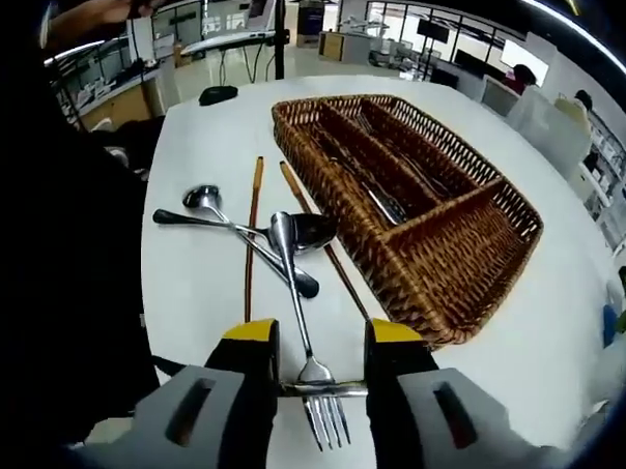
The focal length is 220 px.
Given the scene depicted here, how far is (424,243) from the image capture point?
0.202 metres

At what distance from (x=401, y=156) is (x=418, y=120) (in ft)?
0.386

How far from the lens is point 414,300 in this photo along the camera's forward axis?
128 mm

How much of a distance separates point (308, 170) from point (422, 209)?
12.5 centimetres

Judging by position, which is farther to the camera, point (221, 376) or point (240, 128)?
point (240, 128)

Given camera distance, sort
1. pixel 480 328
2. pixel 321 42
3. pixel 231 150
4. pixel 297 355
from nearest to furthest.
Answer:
1. pixel 480 328
2. pixel 297 355
3. pixel 231 150
4. pixel 321 42

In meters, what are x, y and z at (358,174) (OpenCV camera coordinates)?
(0.055, -0.073, 0.257)

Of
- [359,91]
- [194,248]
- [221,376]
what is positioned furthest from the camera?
[359,91]

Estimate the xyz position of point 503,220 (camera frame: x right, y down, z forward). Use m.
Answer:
(0.274, -0.017, 0.227)

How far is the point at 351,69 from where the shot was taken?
328.1 centimetres

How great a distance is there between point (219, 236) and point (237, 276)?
0.050 meters

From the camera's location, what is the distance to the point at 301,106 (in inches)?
11.68

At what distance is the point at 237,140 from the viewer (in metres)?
0.309

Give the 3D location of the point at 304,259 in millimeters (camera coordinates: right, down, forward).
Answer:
(-8, 22, 197)

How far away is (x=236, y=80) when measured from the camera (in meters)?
2.609

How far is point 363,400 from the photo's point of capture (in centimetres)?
12.7

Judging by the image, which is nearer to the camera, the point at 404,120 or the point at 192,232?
the point at 192,232

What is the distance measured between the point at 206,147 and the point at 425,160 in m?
0.331

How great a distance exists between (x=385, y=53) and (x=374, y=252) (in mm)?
5677

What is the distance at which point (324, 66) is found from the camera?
3.302 m

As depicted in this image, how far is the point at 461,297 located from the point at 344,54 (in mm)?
5182

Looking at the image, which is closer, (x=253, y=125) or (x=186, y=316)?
(x=186, y=316)

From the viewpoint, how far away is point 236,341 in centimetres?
8.5
